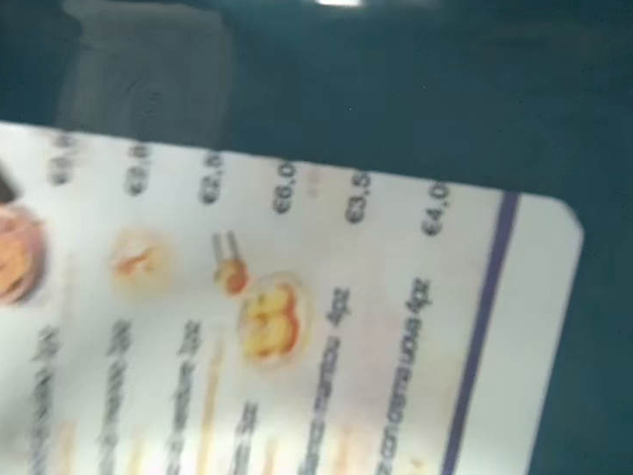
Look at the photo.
Q: Could you check if pixel (x=332, y=69) is closer to the camera than 40 millimeters? (yes/no)
A: no
Q: what depth is pixel (x=267, y=226) at
Tell me briefly.
A: Around 92 millimeters.
Q: How far apart, point to point, are pixel (x=332, y=69) and pixel (x=455, y=222)? Tell me briefly.
A: ~30 millimeters
